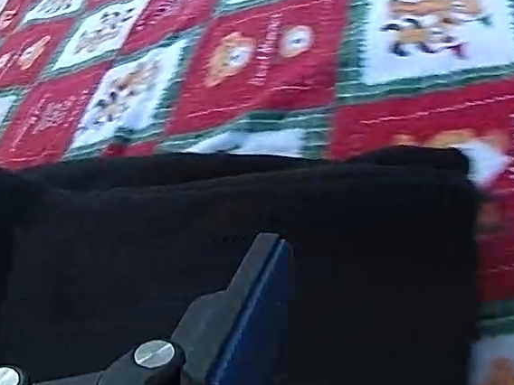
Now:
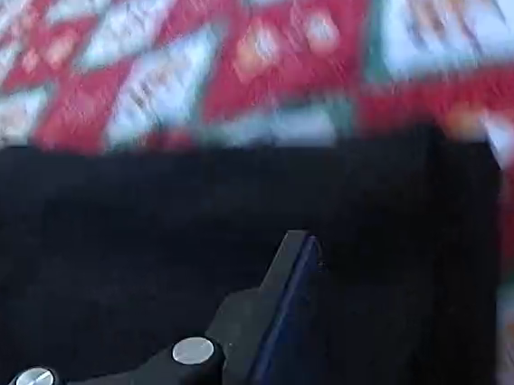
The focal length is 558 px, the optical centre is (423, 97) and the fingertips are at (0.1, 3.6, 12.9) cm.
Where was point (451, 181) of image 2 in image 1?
[431, 200]
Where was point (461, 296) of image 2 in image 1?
[441, 330]
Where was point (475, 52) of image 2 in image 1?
[459, 65]
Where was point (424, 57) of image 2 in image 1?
[404, 69]
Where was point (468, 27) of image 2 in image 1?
[452, 38]
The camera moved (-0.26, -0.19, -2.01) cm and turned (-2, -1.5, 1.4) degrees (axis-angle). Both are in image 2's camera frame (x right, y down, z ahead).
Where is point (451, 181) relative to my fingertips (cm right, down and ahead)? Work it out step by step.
Same point in image 1: (431, 200)
Lens distortion: small
Without the rotation = (431, 200) rotated by (2, 1.5, -1.4) degrees = (448, 180)
Parallax in x = 448 - 451 = -3 px, too small to triangulate
Depth ~ 19.6 cm
Right of the camera = (x - centre x) * depth / focal length = (451 - 423) * 19.6 / 558 = 1.0 cm
Down from the camera = (y - centre y) * depth / focal length = (181 - 97) * 19.6 / 558 = 3.0 cm
From the fingertips = (right, down, depth) - fingertips = (1.0, 3.0, 19.6) - (0.1, 3.6, 12.9) = (0.9, -0.6, 6.7) cm
Between the fingers? no
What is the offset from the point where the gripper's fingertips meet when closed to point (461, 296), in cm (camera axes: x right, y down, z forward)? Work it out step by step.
Same point in image 1: (441, 330)
Lens distortion: too large to triangulate
Depth ~ 17.2 cm
Right of the camera ~ 1.2 cm
Down from the camera ~ 6.4 cm
From the fingertips = (right, down, depth) - fingertips = (1.2, 6.4, 17.2) - (0.1, 3.6, 12.9) = (1.1, 2.8, 4.3) cm
Between the fingers? no
